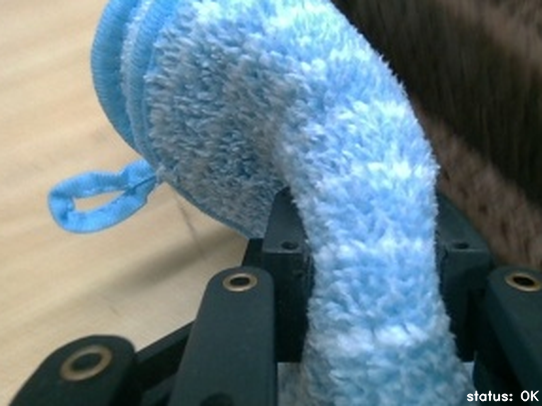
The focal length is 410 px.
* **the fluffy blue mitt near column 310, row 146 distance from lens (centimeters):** 7.7
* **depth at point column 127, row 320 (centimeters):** 17.3
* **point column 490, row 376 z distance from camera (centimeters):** 6.7
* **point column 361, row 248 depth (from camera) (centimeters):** 7.1
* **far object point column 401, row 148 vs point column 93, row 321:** point column 93, row 321
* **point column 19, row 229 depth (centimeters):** 19.9
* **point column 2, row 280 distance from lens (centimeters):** 18.7
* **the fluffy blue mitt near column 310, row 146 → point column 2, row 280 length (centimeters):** 17.0
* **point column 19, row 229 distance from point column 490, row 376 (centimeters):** 20.2
